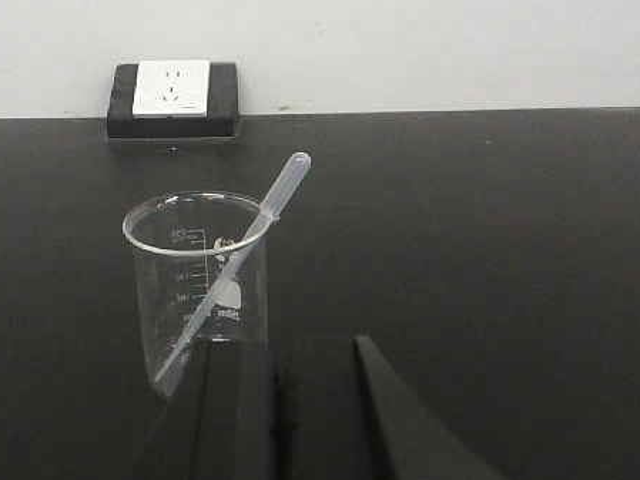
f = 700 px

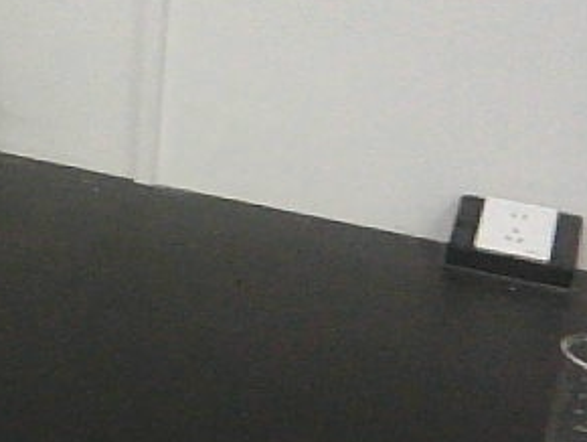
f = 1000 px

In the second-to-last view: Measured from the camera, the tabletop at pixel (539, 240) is 21.9 in away.
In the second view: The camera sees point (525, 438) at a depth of 32.3 in.
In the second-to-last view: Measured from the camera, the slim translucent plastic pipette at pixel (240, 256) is 13.7 in away.
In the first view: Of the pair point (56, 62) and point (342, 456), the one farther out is point (56, 62).
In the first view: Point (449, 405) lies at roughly 14.7 in from the camera.
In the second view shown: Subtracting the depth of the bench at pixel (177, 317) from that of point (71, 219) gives 9.3 in.
